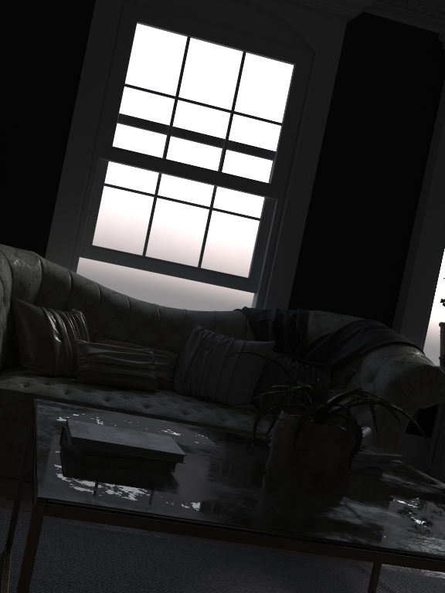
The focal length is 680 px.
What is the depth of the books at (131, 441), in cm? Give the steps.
Endpoints: (62, 434), (185, 454)
Real size: about 34.0 cm
Size in the image = sqrt((185 - 62)^2 + (454 - 434)^2) = 125 px
Depth = focal length * real size / size in the image = 680 * 34.0 / 125 = 185.0 cm
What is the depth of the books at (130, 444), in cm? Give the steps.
Endpoints: (61, 438), (181, 448)
Real size: about 33.9 cm
Size in the image = sqrt((181 - 61)^2 + (448 - 438)^2) = 120 px
Depth = focal length * real size / size in the image = 680 * 33.9 / 120 = 192.1 cm
